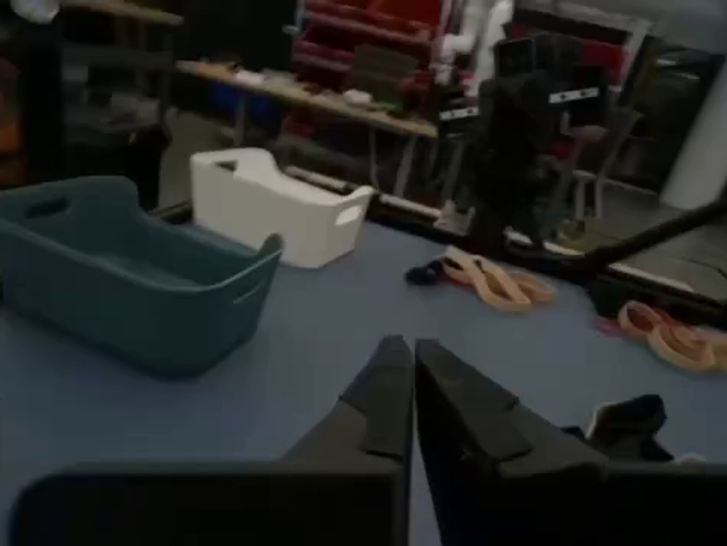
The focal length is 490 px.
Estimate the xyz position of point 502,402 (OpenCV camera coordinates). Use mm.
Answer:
(21, 20, 73)

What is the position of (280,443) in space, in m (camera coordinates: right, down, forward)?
(-0.052, 0.108, 0.309)

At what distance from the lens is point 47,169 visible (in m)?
1.783

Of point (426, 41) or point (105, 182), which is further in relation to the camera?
point (426, 41)

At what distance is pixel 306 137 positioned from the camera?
10.944 feet

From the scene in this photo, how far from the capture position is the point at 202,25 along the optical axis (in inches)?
134.46

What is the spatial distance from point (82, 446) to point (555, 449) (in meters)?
0.293

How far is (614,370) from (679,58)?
366.4cm

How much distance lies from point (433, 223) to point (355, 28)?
2631mm

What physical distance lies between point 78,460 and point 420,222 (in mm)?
575

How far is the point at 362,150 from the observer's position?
3.209 m

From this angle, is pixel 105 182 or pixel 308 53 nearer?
pixel 105 182

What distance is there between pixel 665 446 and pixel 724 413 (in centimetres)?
11.4

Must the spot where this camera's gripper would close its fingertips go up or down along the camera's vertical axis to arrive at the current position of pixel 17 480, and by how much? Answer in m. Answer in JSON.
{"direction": "down", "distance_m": 0.086}

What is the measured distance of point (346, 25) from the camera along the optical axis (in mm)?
3002

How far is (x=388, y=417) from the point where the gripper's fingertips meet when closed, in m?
0.041

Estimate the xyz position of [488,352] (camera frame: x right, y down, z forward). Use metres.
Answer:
(0.118, 0.075, 0.462)

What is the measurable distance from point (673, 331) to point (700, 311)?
17.6 centimetres

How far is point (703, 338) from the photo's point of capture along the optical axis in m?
0.573

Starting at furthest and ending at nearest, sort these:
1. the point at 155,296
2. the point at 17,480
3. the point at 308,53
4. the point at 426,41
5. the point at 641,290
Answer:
the point at 308,53
the point at 426,41
the point at 641,290
the point at 155,296
the point at 17,480

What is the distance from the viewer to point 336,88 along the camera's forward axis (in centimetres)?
308.5

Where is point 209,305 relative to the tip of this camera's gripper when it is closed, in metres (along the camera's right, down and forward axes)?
(-0.115, 0.002, 0.222)

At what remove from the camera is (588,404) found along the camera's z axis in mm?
417

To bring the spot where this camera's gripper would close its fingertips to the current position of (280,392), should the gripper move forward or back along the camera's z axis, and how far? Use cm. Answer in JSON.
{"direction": "forward", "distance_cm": 24.3}

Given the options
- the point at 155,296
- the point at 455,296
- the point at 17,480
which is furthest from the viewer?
the point at 455,296

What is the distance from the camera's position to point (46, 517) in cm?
3.6

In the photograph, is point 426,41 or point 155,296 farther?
point 426,41
